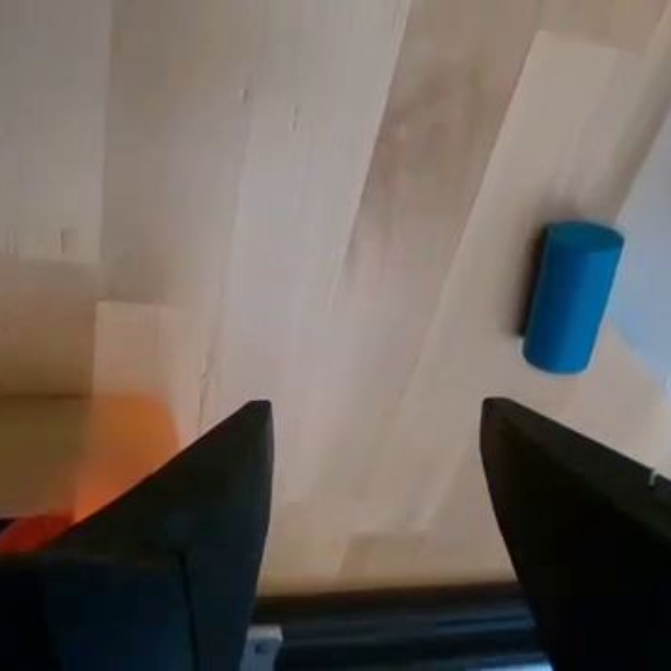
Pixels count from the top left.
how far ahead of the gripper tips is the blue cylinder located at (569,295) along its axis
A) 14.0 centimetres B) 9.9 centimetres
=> A) 14.0 centimetres
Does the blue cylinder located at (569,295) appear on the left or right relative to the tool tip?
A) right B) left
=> A) right
